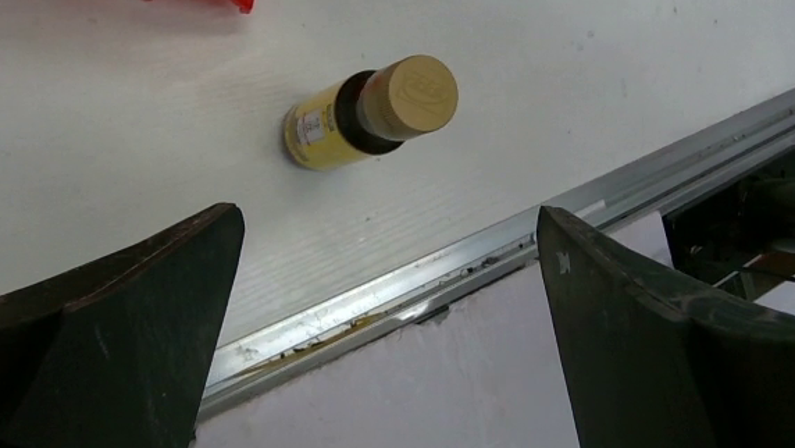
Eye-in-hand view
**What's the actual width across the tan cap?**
3.4 centimetres

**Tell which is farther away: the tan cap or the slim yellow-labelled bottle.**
the slim yellow-labelled bottle

